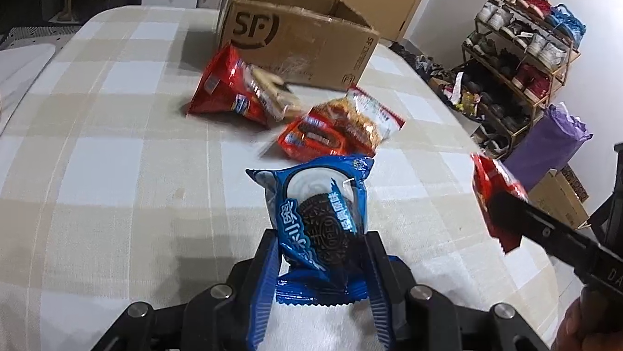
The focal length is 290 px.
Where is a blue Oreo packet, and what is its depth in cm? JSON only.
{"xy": [315, 201], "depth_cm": 12.4}
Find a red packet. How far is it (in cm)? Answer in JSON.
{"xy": [492, 178], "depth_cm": 14.0}
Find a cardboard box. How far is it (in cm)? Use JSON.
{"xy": [300, 34], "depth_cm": 35.6}
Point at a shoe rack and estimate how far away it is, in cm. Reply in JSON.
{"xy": [543, 27], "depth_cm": 136.3}
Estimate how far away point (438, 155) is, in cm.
41.1
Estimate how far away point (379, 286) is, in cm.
8.5
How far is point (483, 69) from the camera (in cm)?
198.9
